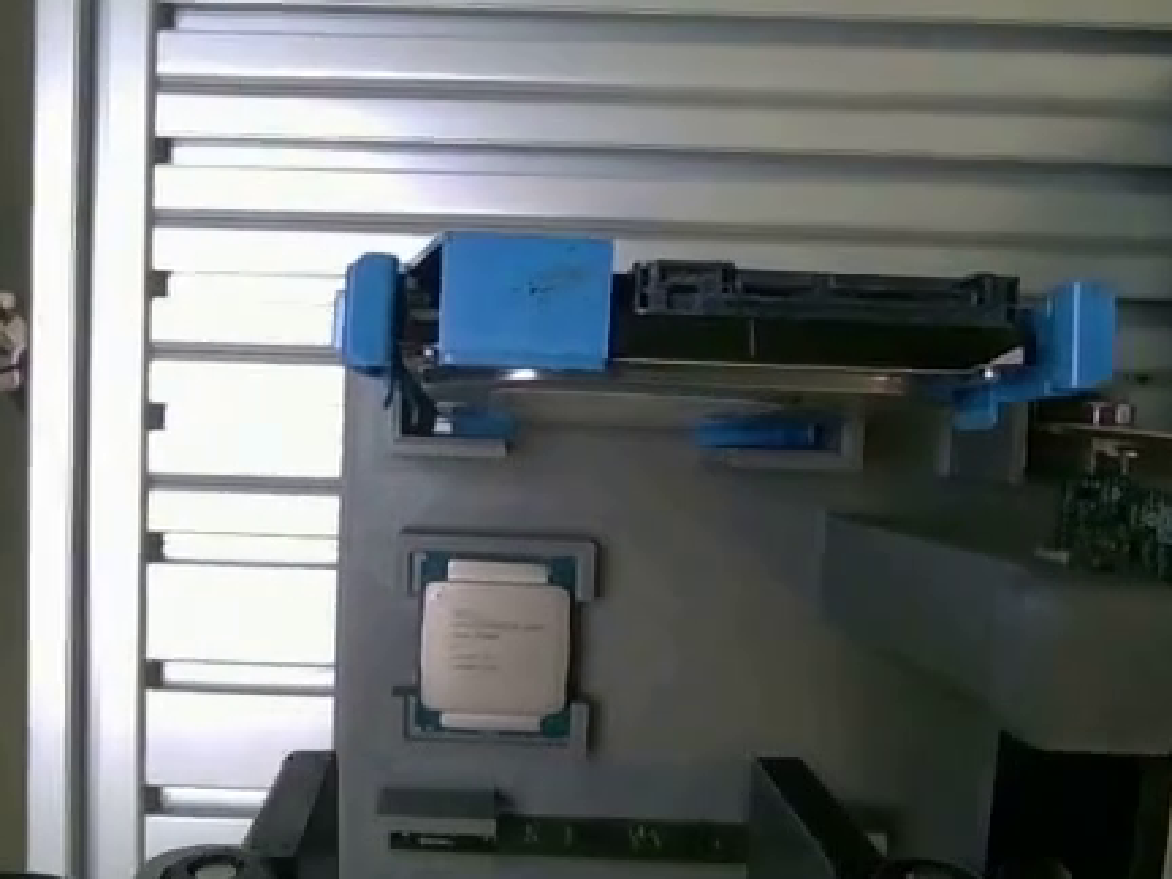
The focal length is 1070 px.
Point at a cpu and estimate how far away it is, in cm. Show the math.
Pixel: (500, 644)
Edge pixels: (491, 732), (499, 558)
Span in pixels = √((499 - 491)² + (732 - 558)²) = 174 px
True span ≈ 5.0 cm
Distance = focal length × true span / span in pixels = 1070 × 5.0 / 174 = 30.7 cm
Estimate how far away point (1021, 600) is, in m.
0.187
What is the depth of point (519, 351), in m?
0.161
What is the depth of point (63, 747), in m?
0.328
